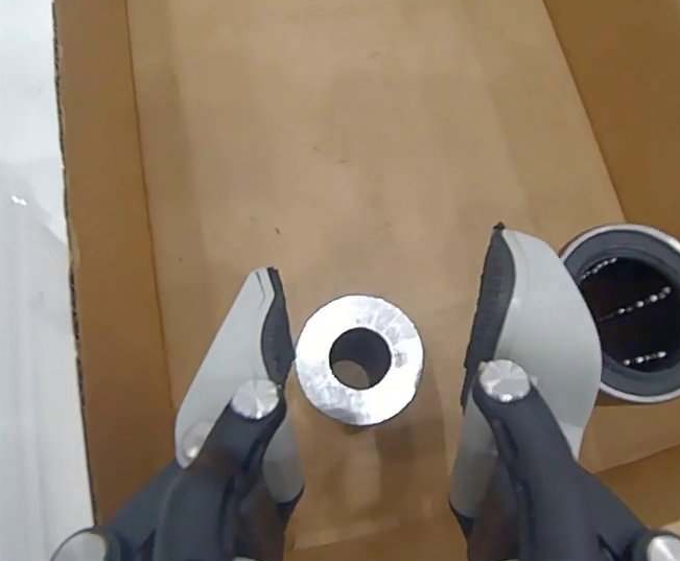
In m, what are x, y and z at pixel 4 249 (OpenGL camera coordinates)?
(-0.070, 0.006, -0.111)

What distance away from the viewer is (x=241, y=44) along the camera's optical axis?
0.763ft

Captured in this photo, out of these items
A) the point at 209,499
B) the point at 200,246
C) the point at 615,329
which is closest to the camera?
the point at 209,499

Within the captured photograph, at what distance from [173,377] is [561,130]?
19.6 centimetres

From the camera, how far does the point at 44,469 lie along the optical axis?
0.10m

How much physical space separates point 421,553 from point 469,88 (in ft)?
0.64

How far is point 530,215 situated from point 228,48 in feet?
0.51

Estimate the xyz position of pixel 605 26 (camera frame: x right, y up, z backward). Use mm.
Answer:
(113, 110, -200)

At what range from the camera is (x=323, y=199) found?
8.39 inches

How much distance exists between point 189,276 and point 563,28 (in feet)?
0.68

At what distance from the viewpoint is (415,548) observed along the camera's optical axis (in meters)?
0.17

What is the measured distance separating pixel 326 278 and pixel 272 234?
0.03 m

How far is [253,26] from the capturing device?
0.770 feet

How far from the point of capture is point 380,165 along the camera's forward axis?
0.22 m

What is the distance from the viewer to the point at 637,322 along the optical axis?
5.52 inches

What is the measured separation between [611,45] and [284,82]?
0.475ft

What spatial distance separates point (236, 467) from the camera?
79mm

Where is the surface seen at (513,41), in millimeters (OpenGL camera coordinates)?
(82, 116, -231)

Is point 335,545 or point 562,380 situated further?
point 335,545

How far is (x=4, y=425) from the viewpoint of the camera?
0.334ft

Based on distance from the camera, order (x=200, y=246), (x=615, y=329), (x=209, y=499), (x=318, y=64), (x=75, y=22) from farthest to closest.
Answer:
(x=318, y=64), (x=200, y=246), (x=75, y=22), (x=615, y=329), (x=209, y=499)

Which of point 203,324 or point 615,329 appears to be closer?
point 615,329
